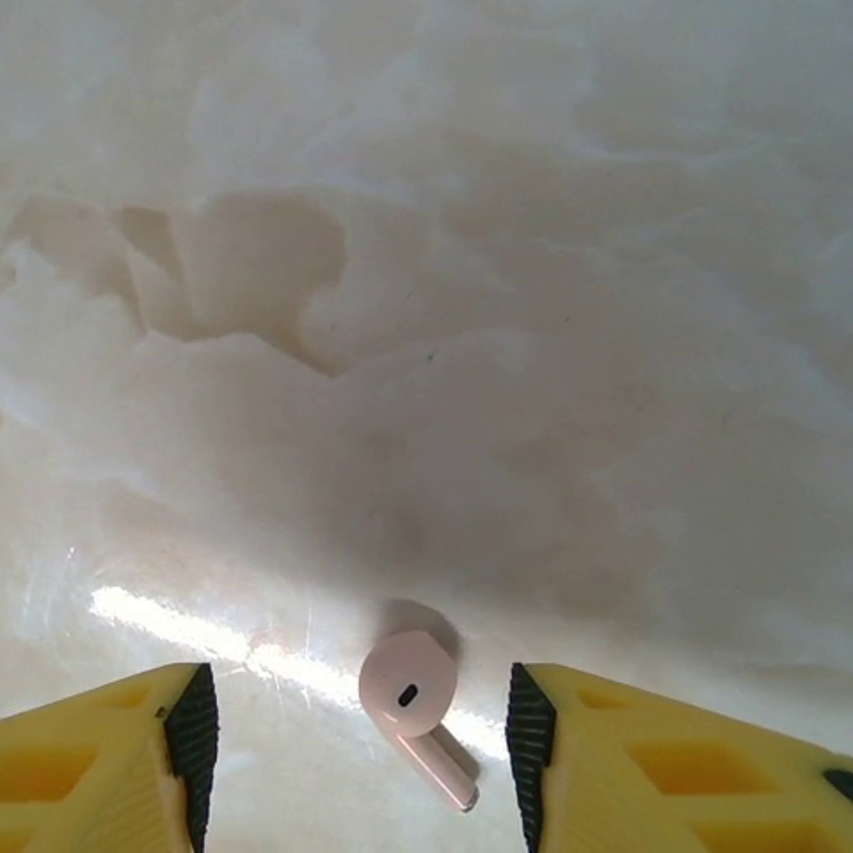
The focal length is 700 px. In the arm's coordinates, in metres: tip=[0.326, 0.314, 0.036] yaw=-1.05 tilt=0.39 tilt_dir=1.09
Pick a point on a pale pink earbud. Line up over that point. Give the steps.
Pale pink earbud: pixel (407, 676)
Going straight down, the gripper lands at: (393, 627)
Error right in the picture ≈ 0.003 m
Error up in the picture ≈ -0.007 m
Picture right, in the arm's axes = (cos(yaw), sin(yaw)) = (cos(-1.05), sin(-1.05)) = (0.498, -0.867)
Picture up, in the arm's axes = (-sin(yaw), cos(yaw)) = (0.867, 0.498)
Move = error right × picture right + error up × picture up = 0.003 × (0.498, -0.867) + (-0.007) × (0.867, 0.498) = (-0.005, -0.006) m
New position = tip + move = (0.326, 0.314) + (-0.005, -0.006) = (0.321, 0.308) m
Length of the move = √((-0.005)² + (-0.006)²) = 0.008 m
Lined up to begin with (within 0.02 m)? 0.008 < 0.02, so yes
